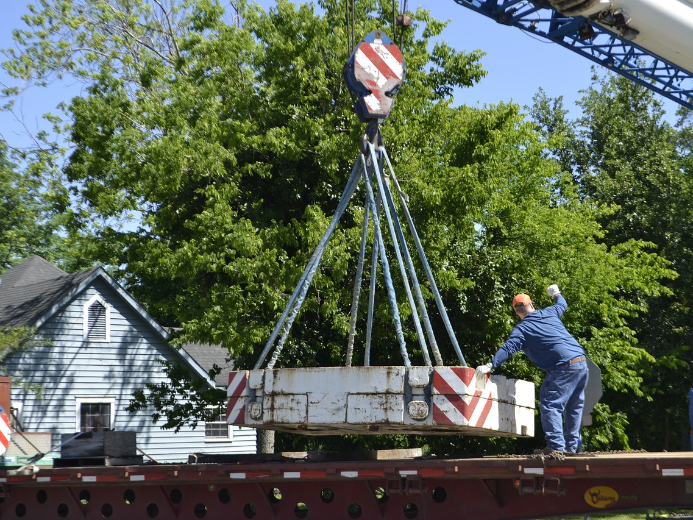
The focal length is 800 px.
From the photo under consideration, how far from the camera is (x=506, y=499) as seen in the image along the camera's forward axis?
23.3ft

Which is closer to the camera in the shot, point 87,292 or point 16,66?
point 16,66

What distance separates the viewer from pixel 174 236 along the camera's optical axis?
16.1 meters

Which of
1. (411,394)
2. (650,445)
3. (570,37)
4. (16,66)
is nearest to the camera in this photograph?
(411,394)

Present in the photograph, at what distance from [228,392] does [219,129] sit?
842 cm

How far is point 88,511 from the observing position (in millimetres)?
8989

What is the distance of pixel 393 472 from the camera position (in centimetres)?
716

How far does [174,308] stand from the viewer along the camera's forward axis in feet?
52.2

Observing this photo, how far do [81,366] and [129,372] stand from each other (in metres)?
1.39

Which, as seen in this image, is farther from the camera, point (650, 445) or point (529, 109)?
point (529, 109)

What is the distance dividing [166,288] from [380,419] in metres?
24.6

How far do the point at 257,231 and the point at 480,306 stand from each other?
5.29 m

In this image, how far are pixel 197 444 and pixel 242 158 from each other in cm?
1034

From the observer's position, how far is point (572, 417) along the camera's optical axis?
7.61 m

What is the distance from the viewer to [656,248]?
25324 mm

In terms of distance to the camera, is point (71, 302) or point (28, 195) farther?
point (28, 195)

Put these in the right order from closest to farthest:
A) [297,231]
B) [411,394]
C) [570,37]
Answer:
1. [411,394]
2. [570,37]
3. [297,231]

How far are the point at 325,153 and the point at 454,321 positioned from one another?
510 centimetres

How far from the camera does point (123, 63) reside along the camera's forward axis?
1801 centimetres

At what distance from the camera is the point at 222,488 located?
27.4 ft

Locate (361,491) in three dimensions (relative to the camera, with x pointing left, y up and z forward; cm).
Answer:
(-15, -222, 765)

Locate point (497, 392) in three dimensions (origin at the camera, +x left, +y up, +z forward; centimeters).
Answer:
(-140, -123, 740)

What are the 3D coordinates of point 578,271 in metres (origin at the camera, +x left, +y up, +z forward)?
(-5.02, -0.25, 17.26)
